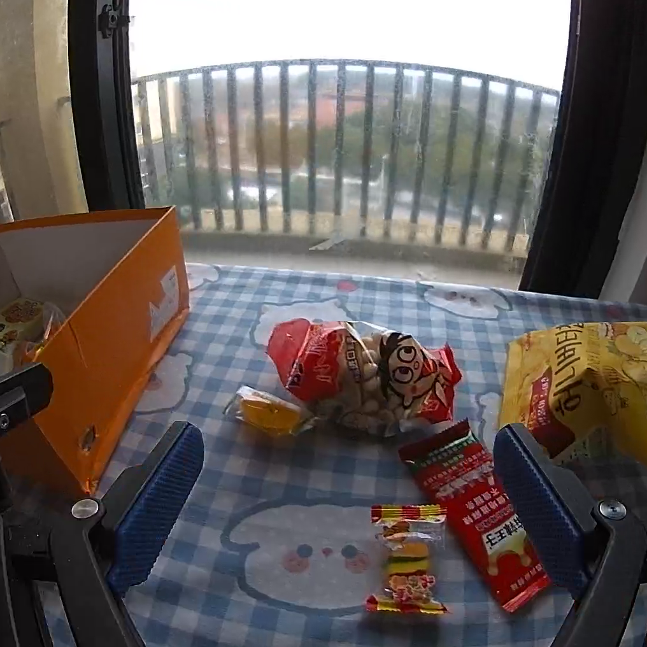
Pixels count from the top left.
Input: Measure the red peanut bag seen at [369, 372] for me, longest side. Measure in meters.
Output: Maybe 0.122m.
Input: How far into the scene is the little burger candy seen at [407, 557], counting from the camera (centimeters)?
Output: About 18.8cm.
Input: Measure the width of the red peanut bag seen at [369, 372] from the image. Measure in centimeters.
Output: Somewhere near 8.2cm.
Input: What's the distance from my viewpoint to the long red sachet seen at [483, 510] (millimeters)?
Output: 217mm.
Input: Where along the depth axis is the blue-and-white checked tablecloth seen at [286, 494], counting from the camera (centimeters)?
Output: Estimated at 23.6cm.
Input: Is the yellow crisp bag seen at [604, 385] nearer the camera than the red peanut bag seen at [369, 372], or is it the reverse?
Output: The yellow crisp bag, I think.
